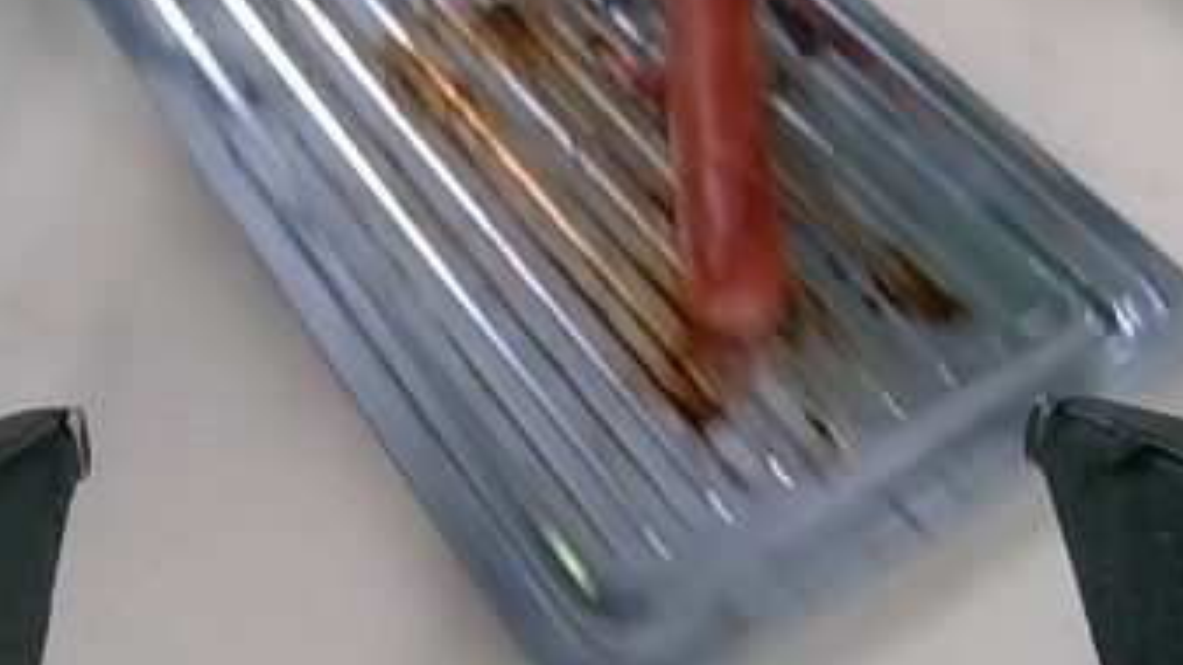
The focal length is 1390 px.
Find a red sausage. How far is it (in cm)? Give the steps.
Location: (715, 64)
Edges: (671, 142), (769, 132)
Span in pixels = √((769 − 671)² + (142 − 132)²) = 99 px
Actual span ≈ 1.9 cm
Depth = focal length × actual span / span in pixels = 1390 × 1.9 / 99 = 26.7 cm
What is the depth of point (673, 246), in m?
0.25
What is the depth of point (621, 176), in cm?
26.5
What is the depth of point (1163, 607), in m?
0.09
